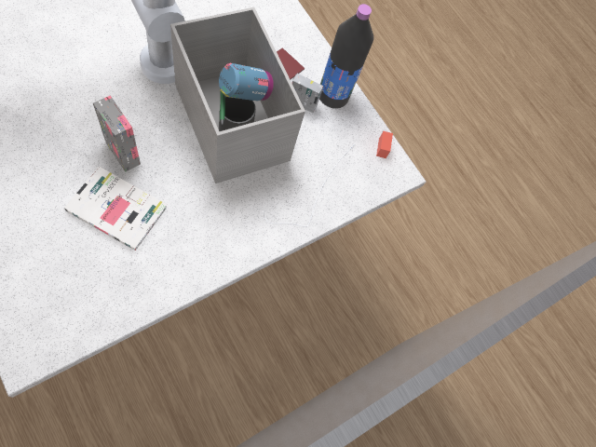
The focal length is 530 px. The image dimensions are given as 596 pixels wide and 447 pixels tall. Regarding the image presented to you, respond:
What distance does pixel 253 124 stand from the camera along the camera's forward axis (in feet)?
3.653

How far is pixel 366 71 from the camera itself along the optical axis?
8.152 ft

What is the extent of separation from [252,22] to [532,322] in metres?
1.616

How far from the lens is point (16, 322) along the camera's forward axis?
1097mm

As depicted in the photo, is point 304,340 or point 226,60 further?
point 304,340

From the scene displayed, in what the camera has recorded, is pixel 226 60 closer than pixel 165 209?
No

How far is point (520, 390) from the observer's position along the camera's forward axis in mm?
2014

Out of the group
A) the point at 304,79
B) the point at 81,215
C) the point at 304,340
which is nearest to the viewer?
the point at 81,215

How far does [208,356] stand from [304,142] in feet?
2.985

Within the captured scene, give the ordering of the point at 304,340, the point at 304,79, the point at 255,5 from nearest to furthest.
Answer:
the point at 304,79
the point at 255,5
the point at 304,340

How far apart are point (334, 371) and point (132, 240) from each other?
3.365ft

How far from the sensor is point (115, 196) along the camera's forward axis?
48.06 inches

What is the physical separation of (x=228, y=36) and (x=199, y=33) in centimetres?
7.9

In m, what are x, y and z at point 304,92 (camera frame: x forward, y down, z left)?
(1.357, -0.334, -0.015)

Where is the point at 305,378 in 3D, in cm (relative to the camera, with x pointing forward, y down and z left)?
(190.4, 55.5, -2.8)

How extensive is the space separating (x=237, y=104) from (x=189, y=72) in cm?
18.7

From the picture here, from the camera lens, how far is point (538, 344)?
2.099 m

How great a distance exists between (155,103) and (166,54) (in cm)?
12.5

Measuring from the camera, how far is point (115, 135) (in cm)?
111.7

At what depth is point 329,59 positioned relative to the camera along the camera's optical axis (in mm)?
1307

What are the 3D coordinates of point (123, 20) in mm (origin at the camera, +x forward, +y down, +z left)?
(1431, -548, 470)

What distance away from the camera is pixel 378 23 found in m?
2.611
